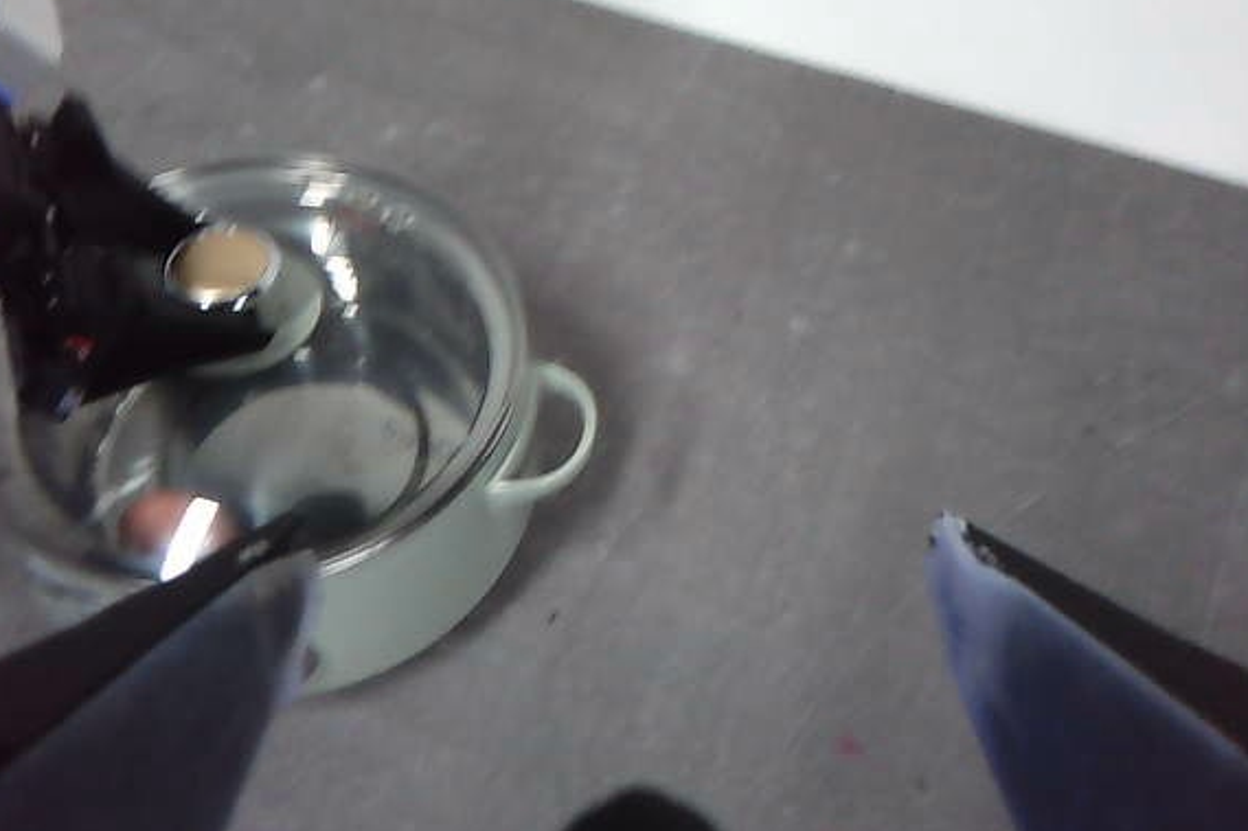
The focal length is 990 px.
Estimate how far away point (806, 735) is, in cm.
49.2
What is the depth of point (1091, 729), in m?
0.096
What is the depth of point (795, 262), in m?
0.689
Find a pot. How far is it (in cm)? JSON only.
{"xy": [391, 428], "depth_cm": 54.5}
